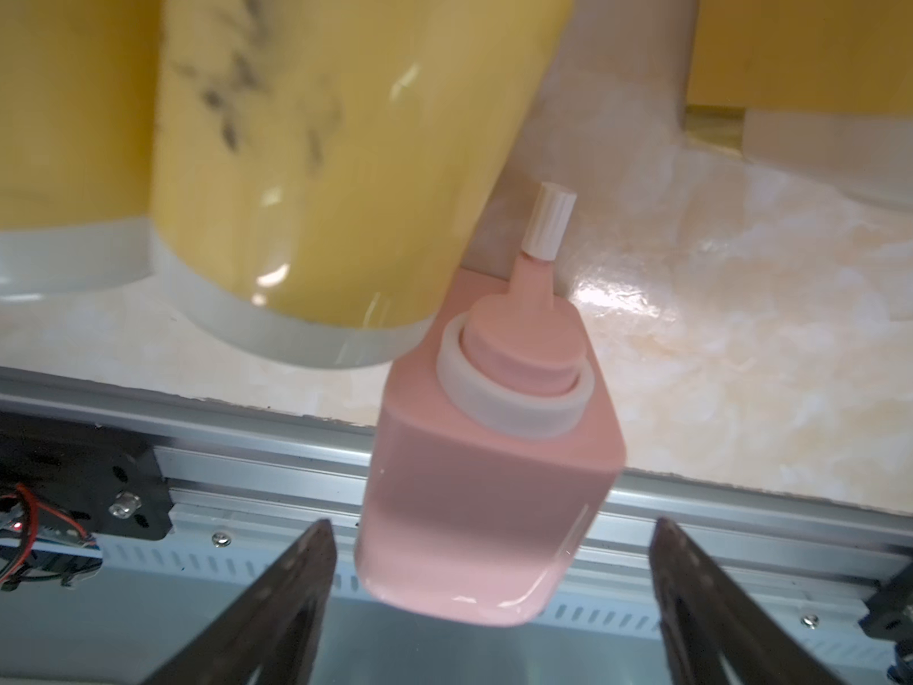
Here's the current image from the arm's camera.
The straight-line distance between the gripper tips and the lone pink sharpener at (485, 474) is 0.03 meters.
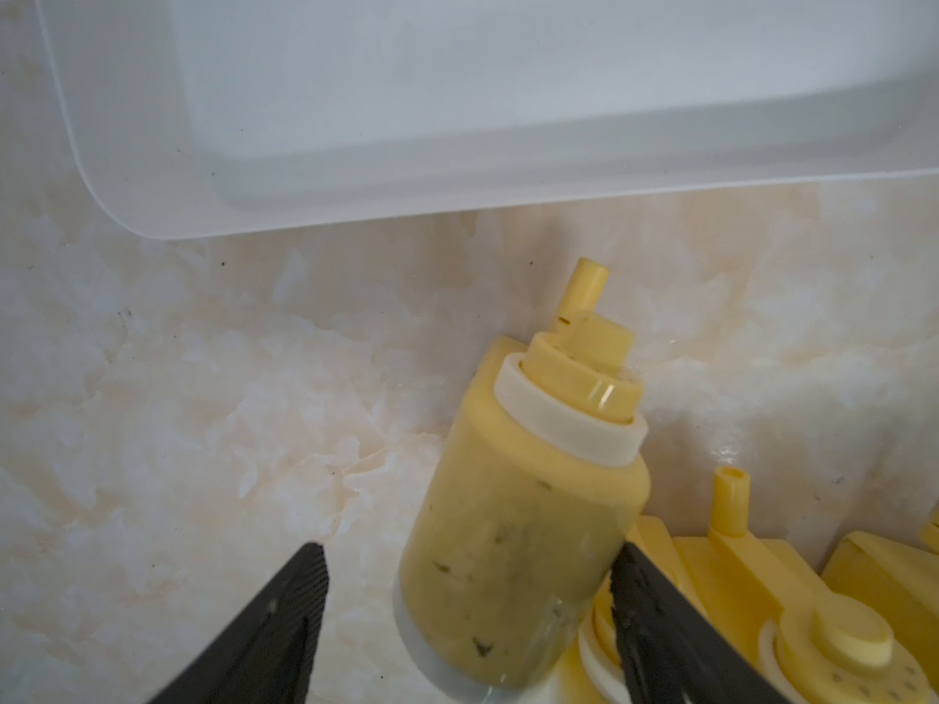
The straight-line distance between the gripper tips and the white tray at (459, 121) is 0.13 meters.
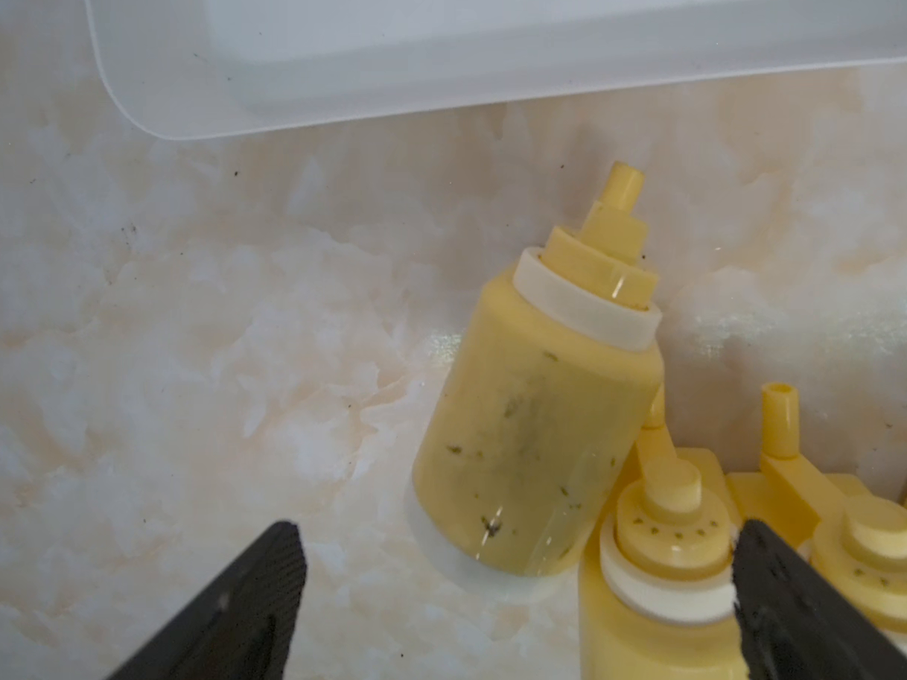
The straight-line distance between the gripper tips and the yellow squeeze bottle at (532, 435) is 0.02 meters.
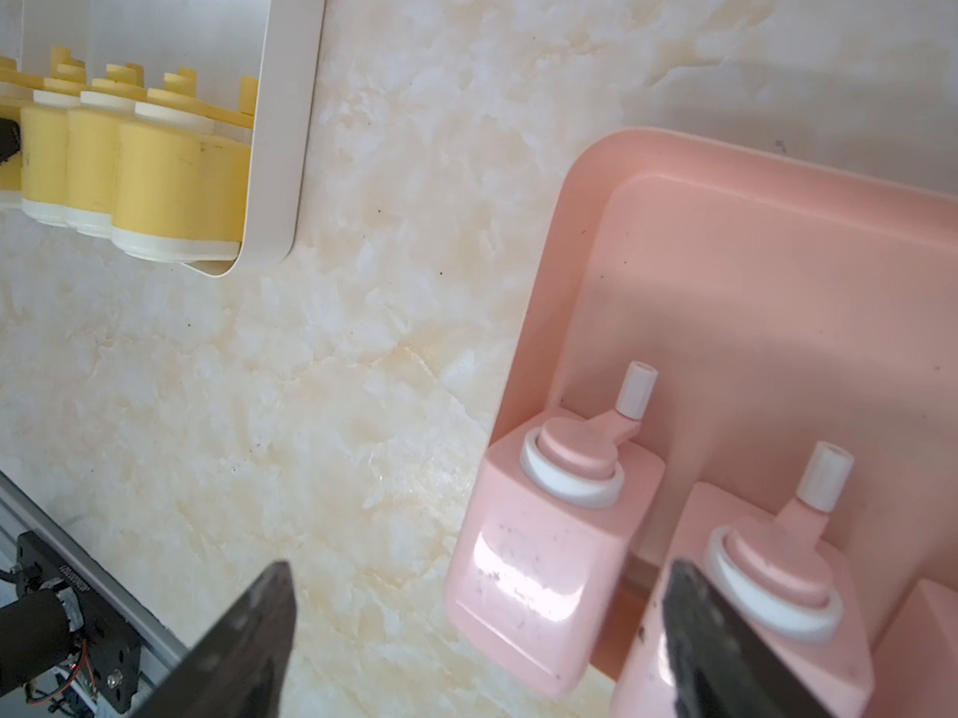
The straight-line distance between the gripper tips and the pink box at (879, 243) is 0.18 meters.
